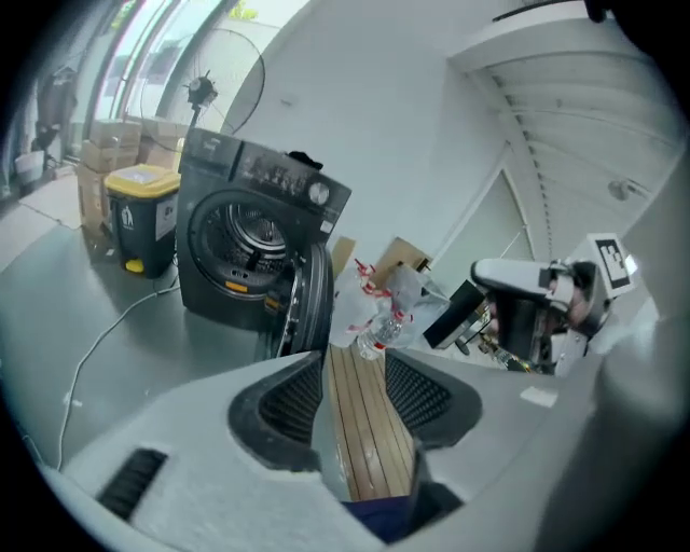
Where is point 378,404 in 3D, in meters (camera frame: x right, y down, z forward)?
(0.202, 0.912, 0.938)

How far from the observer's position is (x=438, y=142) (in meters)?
1.096

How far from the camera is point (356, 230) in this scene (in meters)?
1.450

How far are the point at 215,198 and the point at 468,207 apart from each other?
7.096 ft

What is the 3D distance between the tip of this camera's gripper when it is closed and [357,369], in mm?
1193

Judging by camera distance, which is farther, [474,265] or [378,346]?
[378,346]

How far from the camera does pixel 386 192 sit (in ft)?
4.266

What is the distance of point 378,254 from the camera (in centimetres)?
164.5

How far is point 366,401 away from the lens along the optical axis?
0.910 m

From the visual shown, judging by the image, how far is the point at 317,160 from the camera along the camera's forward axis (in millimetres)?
1064

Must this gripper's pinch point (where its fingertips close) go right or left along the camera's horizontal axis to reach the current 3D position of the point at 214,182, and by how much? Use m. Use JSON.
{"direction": "left", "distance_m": 0.453}

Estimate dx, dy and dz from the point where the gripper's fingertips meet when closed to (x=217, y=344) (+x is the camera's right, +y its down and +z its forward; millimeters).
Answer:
(-679, 308, 542)

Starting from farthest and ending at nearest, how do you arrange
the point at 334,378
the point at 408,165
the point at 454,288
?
the point at 454,288 > the point at 408,165 > the point at 334,378

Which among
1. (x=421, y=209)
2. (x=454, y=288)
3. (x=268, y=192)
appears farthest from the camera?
(x=454, y=288)

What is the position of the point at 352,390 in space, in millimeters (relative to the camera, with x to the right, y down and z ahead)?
(15, 768, 928)

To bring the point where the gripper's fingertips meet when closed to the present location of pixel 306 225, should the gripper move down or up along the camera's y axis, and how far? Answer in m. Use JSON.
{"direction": "up", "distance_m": 0.225}

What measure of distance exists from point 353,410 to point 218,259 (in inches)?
43.64

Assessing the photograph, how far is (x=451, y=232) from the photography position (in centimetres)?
166.7

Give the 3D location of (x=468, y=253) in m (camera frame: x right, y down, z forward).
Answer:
(1.682, -0.277, 2.003)

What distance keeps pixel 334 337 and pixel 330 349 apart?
0.093 m

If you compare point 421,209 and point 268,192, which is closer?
point 268,192

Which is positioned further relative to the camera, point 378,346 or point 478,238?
point 478,238

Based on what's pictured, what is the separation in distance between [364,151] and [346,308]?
46.71 inches

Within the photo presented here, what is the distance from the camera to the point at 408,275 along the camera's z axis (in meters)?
1.578

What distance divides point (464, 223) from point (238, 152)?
81.65 inches

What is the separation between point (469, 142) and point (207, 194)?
2.051 metres

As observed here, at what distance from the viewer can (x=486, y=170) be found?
1301mm
